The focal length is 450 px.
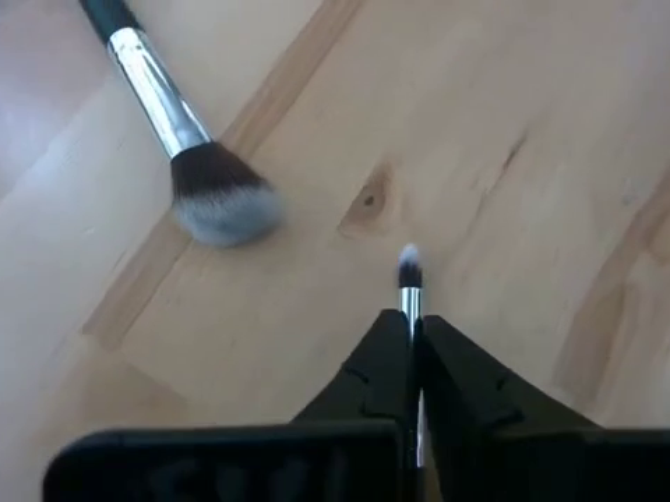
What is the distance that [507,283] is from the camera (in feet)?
0.326

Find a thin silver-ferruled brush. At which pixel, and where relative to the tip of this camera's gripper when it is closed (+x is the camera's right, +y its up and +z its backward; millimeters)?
(409, 285), offset (-3, 12, 6)

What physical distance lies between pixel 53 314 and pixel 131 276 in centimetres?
1.9

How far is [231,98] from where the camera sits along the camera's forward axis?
12.1 cm

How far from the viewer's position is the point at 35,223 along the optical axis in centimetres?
11.6

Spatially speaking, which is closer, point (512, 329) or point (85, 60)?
point (512, 329)

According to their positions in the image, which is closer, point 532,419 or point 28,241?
point 532,419

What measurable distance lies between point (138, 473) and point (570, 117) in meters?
0.117

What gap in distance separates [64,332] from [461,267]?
0.299 feet

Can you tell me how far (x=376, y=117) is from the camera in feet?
0.378

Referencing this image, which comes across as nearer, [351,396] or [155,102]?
[351,396]

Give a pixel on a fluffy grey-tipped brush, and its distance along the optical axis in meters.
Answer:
(179,133), 0.115 meters

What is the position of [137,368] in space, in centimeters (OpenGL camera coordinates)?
(-4.3, -2.6, -10.3)

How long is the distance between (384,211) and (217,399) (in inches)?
2.21

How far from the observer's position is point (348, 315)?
0.101 meters

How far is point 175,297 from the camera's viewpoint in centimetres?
10.7

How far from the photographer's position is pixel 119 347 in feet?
0.343

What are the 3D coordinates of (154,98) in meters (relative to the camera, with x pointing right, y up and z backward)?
(-0.045, 0.039, -0.118)

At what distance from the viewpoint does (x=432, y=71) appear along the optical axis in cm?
11.8
